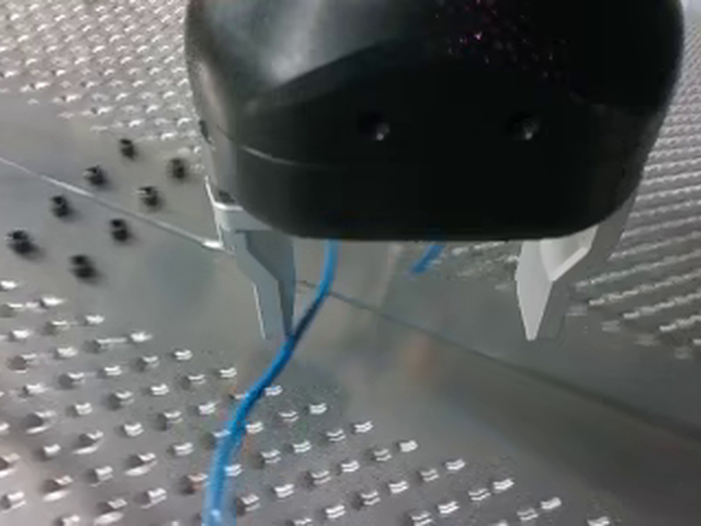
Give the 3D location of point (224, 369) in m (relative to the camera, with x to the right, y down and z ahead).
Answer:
(-0.053, 0.044, 0.278)

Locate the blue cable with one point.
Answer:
[257, 391]

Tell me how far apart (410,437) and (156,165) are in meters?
0.203

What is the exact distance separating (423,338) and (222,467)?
117 millimetres

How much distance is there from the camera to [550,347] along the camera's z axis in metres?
0.334

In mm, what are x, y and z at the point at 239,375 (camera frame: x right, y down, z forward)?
(-46, 47, 277)

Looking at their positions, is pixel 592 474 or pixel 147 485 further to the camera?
pixel 592 474

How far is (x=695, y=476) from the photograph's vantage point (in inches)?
11.53

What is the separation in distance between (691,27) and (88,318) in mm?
781

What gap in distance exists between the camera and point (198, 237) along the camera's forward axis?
0.332m

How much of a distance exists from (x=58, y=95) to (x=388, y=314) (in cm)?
23.4

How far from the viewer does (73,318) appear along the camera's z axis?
0.914 ft

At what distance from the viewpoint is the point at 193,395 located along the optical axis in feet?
0.868

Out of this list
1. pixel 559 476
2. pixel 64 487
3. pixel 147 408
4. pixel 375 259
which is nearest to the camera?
pixel 64 487

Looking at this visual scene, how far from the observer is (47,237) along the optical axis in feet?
1.012

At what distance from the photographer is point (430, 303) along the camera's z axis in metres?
0.337

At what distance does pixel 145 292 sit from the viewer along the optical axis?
0.980ft
